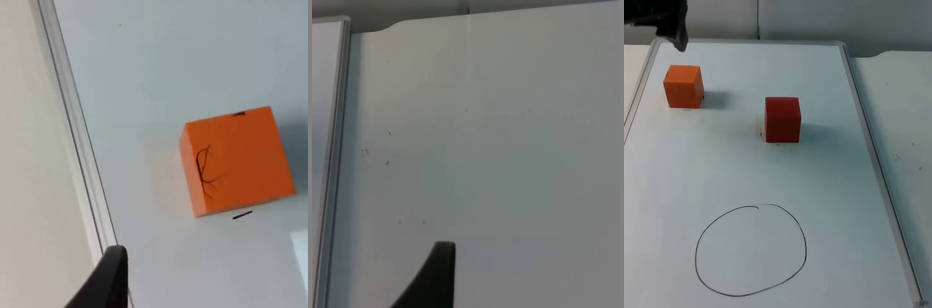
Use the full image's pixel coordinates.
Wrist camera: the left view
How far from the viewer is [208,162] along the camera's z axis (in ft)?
0.710

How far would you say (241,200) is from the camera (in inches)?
8.34

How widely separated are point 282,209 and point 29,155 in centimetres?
17.5

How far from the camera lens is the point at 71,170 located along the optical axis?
267mm

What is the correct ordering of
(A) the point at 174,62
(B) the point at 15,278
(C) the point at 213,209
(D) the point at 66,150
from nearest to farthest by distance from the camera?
(C) the point at 213,209 < (B) the point at 15,278 < (D) the point at 66,150 < (A) the point at 174,62

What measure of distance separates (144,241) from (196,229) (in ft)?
0.115

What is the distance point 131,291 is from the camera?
24.8cm

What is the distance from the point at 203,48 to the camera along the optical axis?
0.295 meters

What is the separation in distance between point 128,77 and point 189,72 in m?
0.045

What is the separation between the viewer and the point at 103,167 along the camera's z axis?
267 millimetres

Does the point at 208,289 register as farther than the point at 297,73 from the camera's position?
No

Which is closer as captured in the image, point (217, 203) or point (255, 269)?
point (217, 203)

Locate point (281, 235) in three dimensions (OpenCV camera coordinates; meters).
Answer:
(0.084, 0.054, 0.261)

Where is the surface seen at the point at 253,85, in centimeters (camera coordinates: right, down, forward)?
(7.2, -5.0, 28.9)

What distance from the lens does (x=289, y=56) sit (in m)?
0.297

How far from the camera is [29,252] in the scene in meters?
0.253

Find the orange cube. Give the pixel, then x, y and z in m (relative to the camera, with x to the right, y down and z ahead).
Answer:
(235, 160), at (0.045, 0.004, 0.217)

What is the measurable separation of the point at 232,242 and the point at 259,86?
0.375 feet
